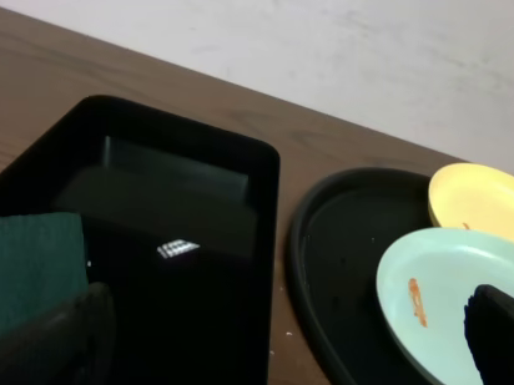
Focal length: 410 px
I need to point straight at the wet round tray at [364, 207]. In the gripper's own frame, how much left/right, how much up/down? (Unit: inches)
It's 3.2 in to the right and 6.6 in down in the gripper's frame.
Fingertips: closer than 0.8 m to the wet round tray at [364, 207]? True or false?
True
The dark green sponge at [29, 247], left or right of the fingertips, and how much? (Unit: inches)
6.0 in to the left, more or less.
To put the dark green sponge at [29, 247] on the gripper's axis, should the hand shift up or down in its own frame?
It's down in the gripper's frame.
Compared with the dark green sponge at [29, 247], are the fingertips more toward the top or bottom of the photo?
The fingertips are closer to the bottom edge than the dark green sponge at [29, 247].
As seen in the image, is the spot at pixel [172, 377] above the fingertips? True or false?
False.
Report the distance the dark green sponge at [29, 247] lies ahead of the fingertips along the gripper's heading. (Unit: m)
0.119 m forward.
